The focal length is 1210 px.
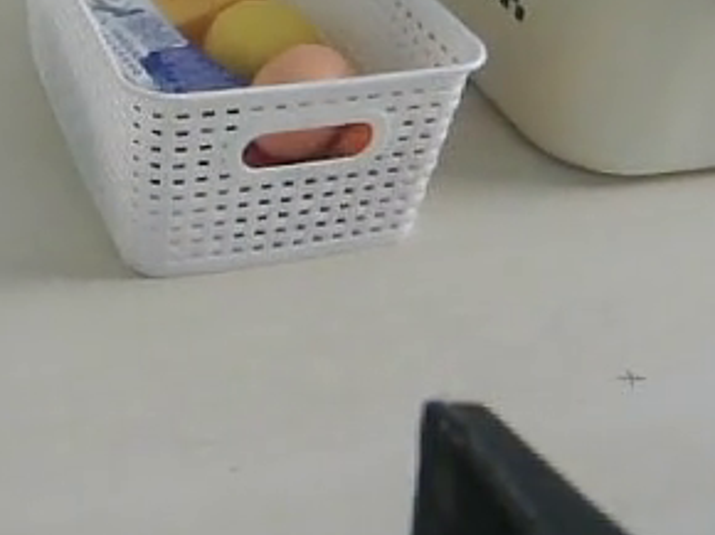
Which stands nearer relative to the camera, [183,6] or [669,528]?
[669,528]

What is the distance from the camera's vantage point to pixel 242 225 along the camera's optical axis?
1.527ft

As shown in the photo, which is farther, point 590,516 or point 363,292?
point 363,292

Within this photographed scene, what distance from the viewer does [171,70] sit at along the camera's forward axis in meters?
0.489

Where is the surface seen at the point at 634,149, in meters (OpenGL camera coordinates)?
(0.122, 0.054, -0.564)

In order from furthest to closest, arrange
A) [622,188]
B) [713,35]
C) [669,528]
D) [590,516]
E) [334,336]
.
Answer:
[622,188] → [713,35] → [334,336] → [669,528] → [590,516]

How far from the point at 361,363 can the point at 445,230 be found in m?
0.095

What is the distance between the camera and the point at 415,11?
50.2 centimetres

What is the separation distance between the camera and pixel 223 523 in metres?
0.383

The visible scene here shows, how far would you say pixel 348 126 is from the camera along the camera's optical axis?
0.459 metres

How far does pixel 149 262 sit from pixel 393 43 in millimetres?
145

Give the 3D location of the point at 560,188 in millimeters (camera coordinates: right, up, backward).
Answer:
(90, 36, -562)

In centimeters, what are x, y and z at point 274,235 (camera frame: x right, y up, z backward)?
(-3.2, 1.2, -47.6)

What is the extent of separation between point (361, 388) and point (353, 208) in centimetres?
7.9

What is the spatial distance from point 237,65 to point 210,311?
124 mm

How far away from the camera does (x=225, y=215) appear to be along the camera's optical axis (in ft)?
1.502

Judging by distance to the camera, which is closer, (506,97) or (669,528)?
(669,528)

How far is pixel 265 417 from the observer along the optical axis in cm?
42.1

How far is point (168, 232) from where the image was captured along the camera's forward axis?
45.4cm

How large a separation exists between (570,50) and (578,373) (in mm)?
153

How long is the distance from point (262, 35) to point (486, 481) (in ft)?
1.450

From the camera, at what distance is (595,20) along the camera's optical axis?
52.9 centimetres

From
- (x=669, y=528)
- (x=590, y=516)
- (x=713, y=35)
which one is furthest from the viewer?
(x=713, y=35)
